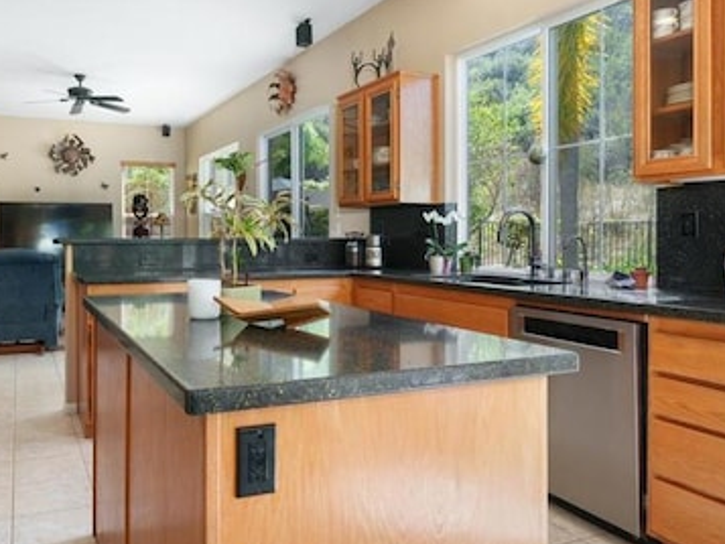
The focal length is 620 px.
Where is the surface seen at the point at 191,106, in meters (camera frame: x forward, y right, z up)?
(8.00, -2.30, 2.23)

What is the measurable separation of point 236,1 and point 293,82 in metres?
1.54

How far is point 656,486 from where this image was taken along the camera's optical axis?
2.39m

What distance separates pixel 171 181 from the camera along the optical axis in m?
9.43

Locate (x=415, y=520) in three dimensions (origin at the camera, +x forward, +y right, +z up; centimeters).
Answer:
(117, 8, -44)

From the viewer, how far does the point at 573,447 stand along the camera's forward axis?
2.68 m

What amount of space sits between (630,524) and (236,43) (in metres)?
4.69

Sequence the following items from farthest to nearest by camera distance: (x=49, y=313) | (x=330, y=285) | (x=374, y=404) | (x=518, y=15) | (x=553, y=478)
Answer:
(x=49, y=313)
(x=330, y=285)
(x=518, y=15)
(x=553, y=478)
(x=374, y=404)

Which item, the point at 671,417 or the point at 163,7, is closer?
the point at 671,417

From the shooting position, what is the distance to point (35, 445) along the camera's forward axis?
323 cm

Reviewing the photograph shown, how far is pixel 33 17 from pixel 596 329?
457 cm

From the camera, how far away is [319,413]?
3.47 feet

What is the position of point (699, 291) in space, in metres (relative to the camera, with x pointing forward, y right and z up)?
(2.74, 1.31, -0.06)

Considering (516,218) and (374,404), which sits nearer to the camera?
(374,404)

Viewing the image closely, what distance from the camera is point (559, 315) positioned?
2.67m

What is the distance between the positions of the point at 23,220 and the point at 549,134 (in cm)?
724

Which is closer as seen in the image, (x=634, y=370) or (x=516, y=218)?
(x=634, y=370)

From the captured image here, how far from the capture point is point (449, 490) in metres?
1.20

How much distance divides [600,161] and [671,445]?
1.50 metres

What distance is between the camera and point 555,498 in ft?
9.34

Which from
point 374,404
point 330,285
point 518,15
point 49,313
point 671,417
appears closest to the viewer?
point 374,404

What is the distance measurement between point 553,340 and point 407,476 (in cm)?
169

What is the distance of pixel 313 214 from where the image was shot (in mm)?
5978
